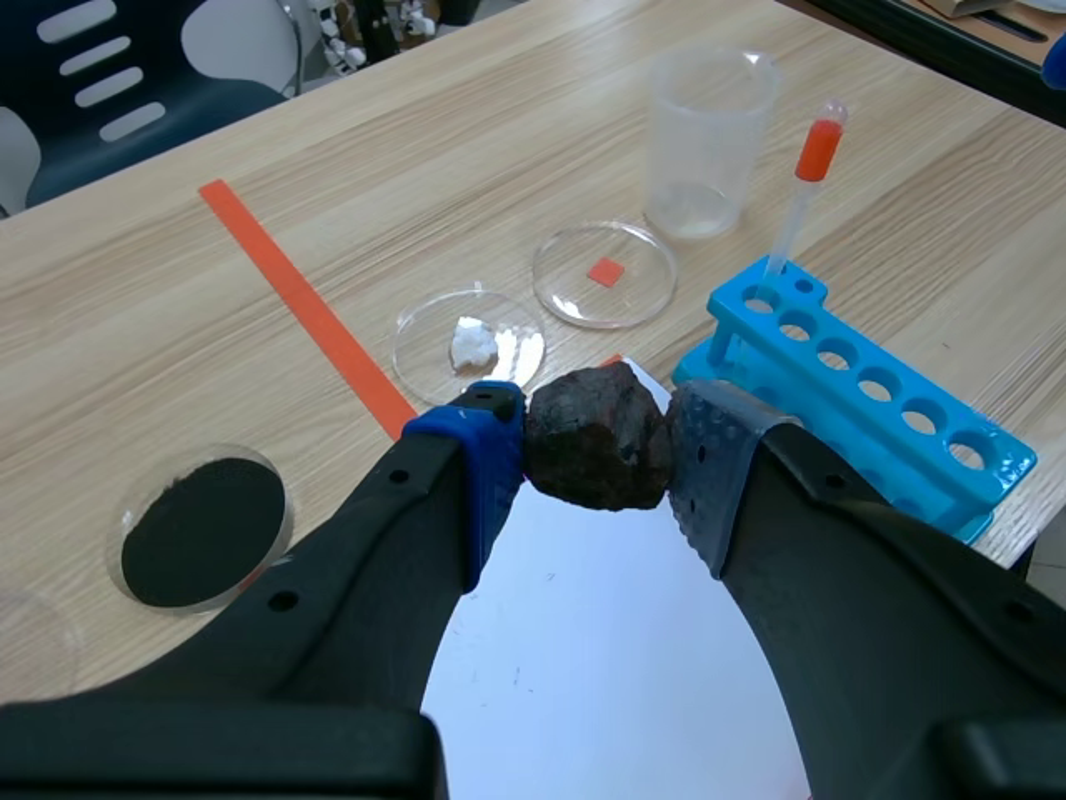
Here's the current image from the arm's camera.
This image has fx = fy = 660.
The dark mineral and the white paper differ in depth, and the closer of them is the dark mineral.
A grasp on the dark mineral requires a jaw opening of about three centimetres.
